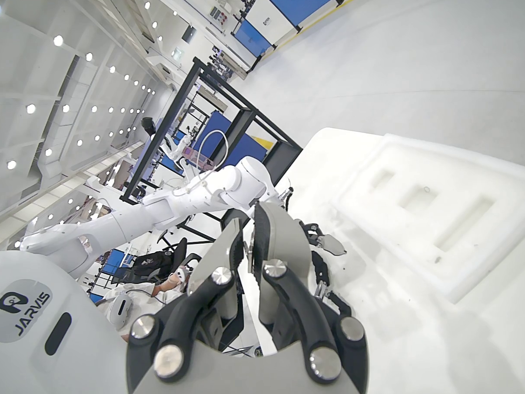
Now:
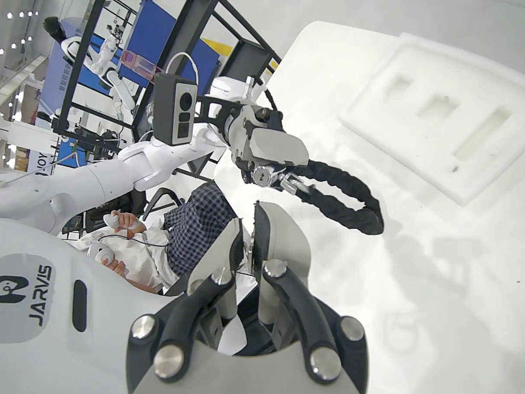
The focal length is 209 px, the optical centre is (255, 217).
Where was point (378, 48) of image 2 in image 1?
[372, 147]
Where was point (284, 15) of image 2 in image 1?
[322, 120]
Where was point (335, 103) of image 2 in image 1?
[334, 192]
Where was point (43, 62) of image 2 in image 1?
[140, 146]
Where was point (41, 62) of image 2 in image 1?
[139, 146]
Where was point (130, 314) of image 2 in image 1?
[97, 356]
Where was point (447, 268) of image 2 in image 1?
[438, 380]
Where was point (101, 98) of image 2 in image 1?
[175, 176]
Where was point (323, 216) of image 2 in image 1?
hidden
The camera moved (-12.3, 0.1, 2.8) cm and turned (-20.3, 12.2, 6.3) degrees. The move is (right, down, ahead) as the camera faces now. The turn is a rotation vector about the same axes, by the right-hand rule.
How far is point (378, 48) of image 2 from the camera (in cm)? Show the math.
In image 1: (372, 147)
Lens distortion: too large to triangulate
Depth by eye ≈ 44.9 cm
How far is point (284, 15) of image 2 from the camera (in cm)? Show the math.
In image 1: (322, 120)
Lens distortion: too large to triangulate
Depth by eye ≈ 156.0 cm
